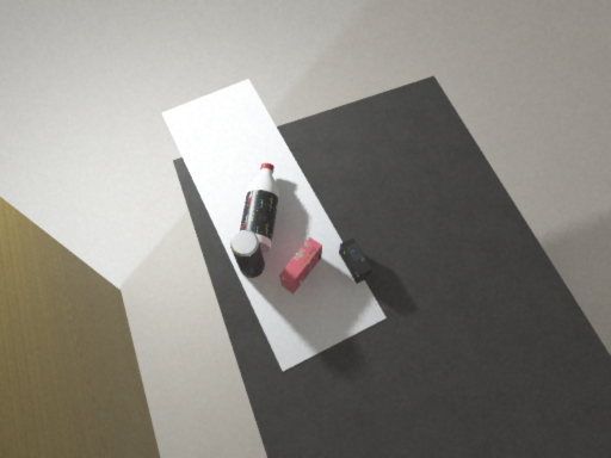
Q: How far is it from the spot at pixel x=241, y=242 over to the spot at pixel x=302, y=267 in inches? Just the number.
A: 5
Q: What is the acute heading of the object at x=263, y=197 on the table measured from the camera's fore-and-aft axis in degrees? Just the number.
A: 8
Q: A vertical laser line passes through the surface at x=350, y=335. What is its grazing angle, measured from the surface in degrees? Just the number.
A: 85
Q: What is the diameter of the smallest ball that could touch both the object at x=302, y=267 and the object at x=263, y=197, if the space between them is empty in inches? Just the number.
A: 2
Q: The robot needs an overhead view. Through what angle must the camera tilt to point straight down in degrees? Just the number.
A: 24
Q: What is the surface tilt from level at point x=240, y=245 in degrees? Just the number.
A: 1
